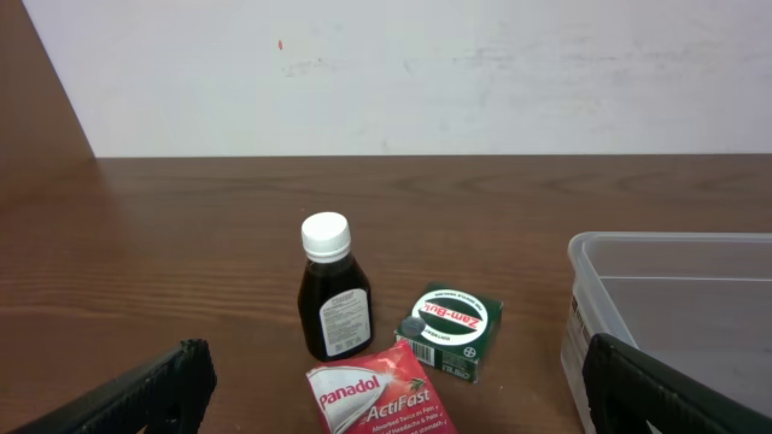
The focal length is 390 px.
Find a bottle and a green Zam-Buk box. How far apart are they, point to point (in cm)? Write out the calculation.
Bottle: pixel (333, 297), depth ≈ 25.7 cm
Green Zam-Buk box: pixel (449, 327), depth ≈ 28.2 cm
Gap across the image ≈ 8.4 cm
Depth gap = 28.2 - 25.7 = 2.5 cm
Total distance = sqrt(gap across the image^2 + depth gap^2) = sqrt(8.4^2 + 2.5^2) = 8.8 cm
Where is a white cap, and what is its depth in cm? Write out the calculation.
Pixel: (326, 234)
Edges: (326, 212), (326, 262)
Apparent size = 262 - 212 = 50 px
True size ≈ 3.3 cm
Distance = focal length * true size / apparent size = 390 * 3.3 / 50 = 25.7 cm
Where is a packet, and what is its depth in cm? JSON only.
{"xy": [376, 397], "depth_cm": 22.7}
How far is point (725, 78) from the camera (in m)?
0.522
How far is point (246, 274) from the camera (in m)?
0.382
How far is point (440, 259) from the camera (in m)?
0.392
